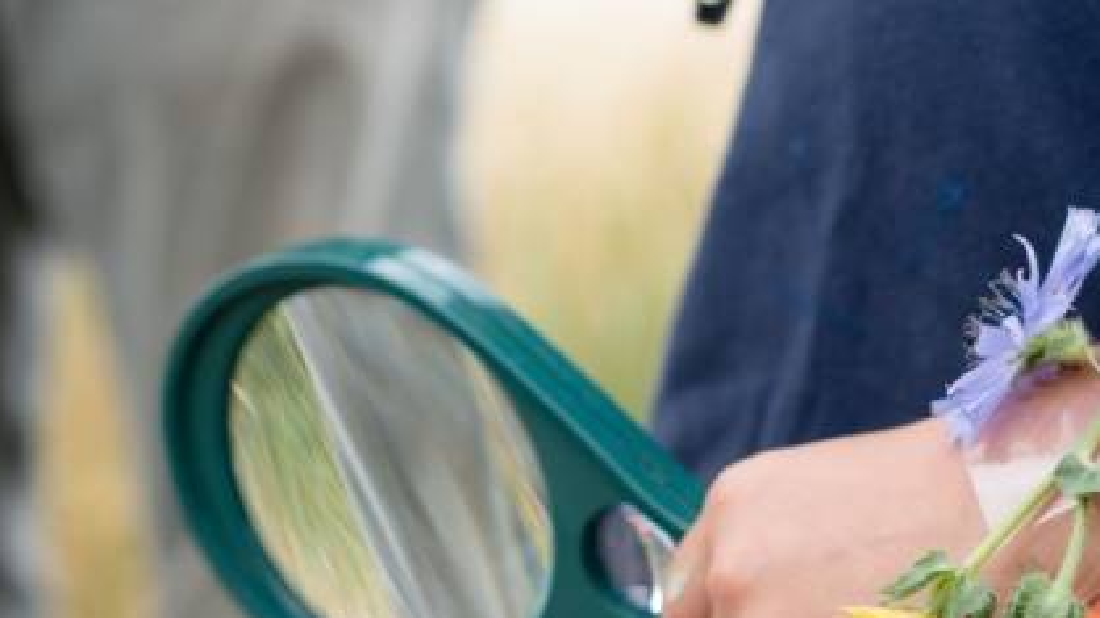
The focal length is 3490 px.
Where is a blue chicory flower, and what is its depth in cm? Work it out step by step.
Location: (1022, 324)
Endpoints: (951, 429), (1096, 214)
Size in pixels = sqrt((1096 - 951)^2 + (429 - 214)^2) = 259 px
Real size: about 4.2 cm
Distance from the camera = focal length * real size / size in pixels = 3490 * 4.2 / 259 = 56.6 cm
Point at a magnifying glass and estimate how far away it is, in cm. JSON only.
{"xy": [511, 508], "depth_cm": 69.6}
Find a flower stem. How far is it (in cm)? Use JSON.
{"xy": [1082, 445], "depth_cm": 55.7}
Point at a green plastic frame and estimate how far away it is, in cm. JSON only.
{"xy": [538, 398], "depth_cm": 64.7}
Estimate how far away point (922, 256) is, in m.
0.63
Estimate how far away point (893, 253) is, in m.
0.64
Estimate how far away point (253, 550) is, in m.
0.72
